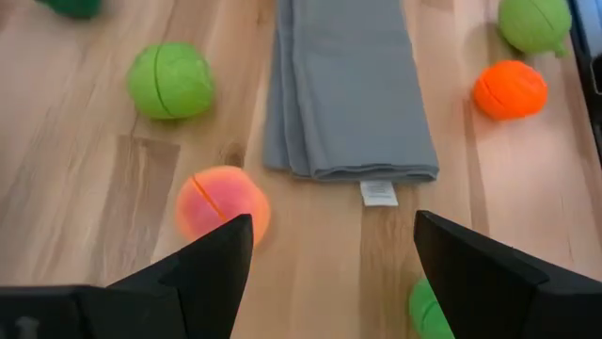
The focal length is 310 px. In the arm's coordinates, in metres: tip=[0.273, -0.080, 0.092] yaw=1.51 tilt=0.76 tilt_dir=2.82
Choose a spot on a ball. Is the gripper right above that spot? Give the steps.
Ball: at (170, 80)
Going straight down, the gripper lands at: (283, 255)
Error right in the picture ≈ -0.078 m
Error up in the picture ≈ 0.094 m
Picture right, in the arm's axes = (cos(yaw), sin(yaw)) = (cos(1.51), sin(1.51)) = (0.061, 0.998)
Picture up, in the arm's axes = (-sin(yaw), cos(yaw)) = (-0.998, 0.061)
Move = error right × picture right + error up × picture up = -0.078 × (0.061, 0.998) + 0.094 × (-0.998, 0.061) = (-0.099, -0.072) m
Goal = tip + move = (0.273, -0.080) + (-0.099, -0.072) = (0.174, -0.152) m
Length of the move = √((-0.099)² + (-0.072)²) = 0.122 m
Lined up (within 0.02 m)? 0.122 ≥ 0.02, so no
